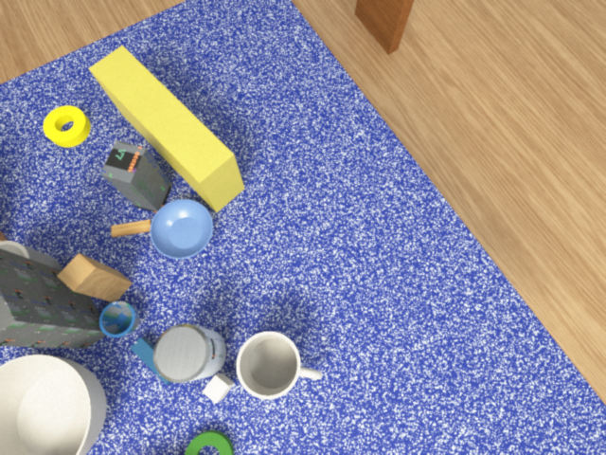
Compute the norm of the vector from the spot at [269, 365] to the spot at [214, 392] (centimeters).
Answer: 8.9cm
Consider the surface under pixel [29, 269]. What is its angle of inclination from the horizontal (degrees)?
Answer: 90 degrees
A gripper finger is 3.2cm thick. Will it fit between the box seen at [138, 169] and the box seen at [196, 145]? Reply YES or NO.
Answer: NO
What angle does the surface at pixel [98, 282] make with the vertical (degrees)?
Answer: 0 degrees
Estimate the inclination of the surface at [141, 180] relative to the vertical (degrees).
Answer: 0 degrees
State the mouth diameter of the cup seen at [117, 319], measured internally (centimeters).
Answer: 4.1cm
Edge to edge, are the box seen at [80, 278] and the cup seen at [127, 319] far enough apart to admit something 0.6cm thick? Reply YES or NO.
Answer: YES
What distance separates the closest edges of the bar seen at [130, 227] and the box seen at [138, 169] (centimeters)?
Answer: 1.4cm
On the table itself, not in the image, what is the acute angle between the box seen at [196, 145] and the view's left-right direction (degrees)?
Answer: 46 degrees
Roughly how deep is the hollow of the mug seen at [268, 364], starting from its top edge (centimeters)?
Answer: 8.9cm
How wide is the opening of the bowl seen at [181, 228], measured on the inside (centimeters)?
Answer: 9.1cm
